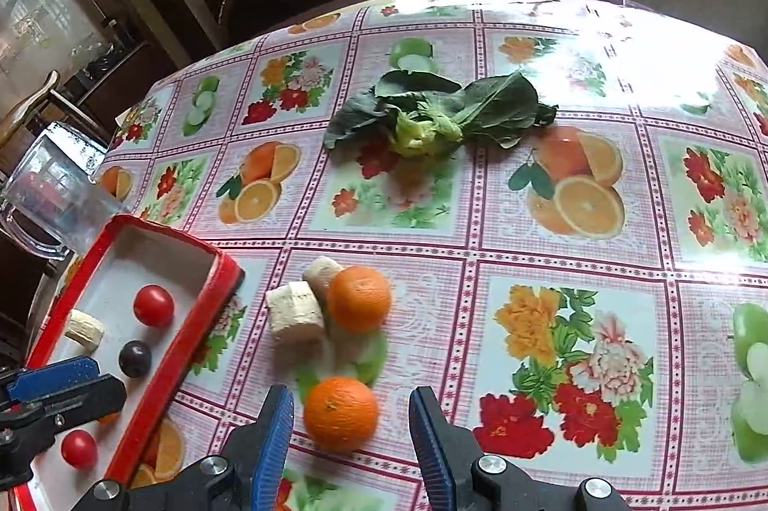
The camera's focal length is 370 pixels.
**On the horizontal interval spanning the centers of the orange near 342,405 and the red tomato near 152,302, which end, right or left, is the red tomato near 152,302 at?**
left

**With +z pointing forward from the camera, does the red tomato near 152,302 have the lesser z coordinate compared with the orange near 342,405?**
no

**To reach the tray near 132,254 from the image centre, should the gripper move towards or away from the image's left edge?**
towards

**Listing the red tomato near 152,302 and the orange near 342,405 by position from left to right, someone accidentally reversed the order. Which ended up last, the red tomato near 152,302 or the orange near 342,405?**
the red tomato

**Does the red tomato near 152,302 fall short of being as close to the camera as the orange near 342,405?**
yes

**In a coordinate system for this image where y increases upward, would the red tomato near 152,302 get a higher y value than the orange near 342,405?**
yes

